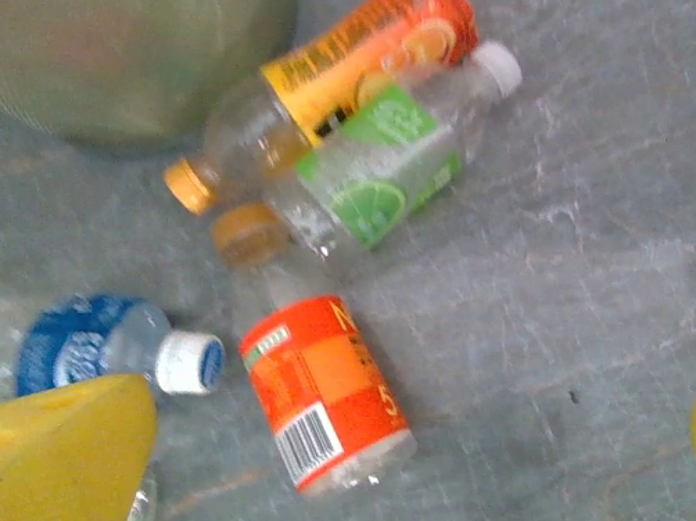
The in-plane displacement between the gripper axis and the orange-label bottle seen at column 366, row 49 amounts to 3 centimeters left and 1 centimeter up.
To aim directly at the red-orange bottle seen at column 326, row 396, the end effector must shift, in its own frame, down.
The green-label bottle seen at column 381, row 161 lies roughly 20 centimeters from the fingertips.
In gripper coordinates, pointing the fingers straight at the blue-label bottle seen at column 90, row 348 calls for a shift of 16 centimeters left and 11 centimeters down.
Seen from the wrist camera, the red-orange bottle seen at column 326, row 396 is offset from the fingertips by 4 centimeters left.
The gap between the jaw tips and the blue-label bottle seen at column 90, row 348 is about 24 centimeters.
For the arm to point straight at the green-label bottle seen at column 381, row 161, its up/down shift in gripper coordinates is 3 centimeters down.
